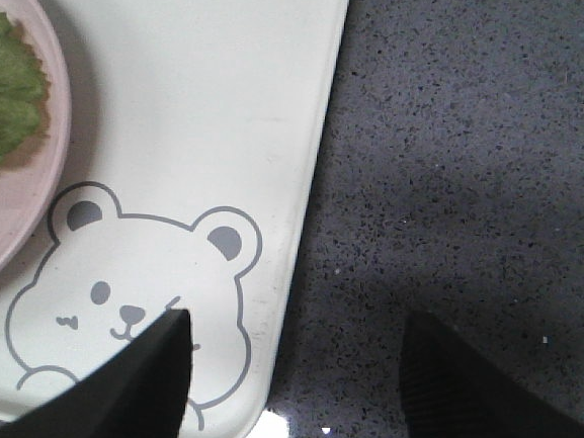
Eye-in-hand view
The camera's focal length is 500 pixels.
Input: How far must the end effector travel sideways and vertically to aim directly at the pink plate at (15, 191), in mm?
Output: left by 121 mm / up by 4 mm
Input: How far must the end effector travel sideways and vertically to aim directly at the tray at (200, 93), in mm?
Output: left by 47 mm / up by 40 mm
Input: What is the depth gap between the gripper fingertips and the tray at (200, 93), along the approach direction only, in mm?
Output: 156 mm
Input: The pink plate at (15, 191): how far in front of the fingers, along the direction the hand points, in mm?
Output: 108 mm
